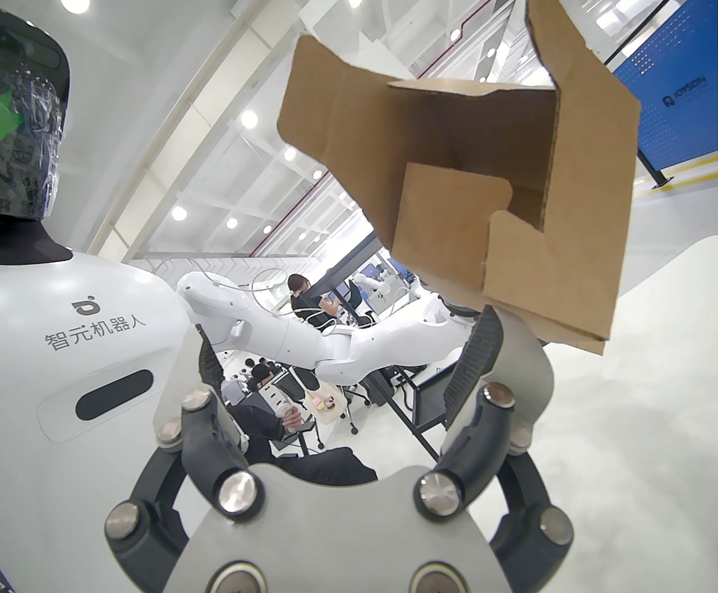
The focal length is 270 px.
The z-distance from the camera to the spot at pixel 155,204 is 364 centimetres.
Of the spot at pixel 540,532 and the spot at pixel 152,208, the lower depth value goes to the spot at pixel 540,532.
The spot at pixel 79,408 has a depth from the camera of 21 centimetres.
The z-distance from the camera to the spot at pixel 110,374 is 23 centimetres.
The camera depth at the spot at pixel 221,310 is 44 centimetres.
The depth of the spot at pixel 320,211 is 615 centimetres.
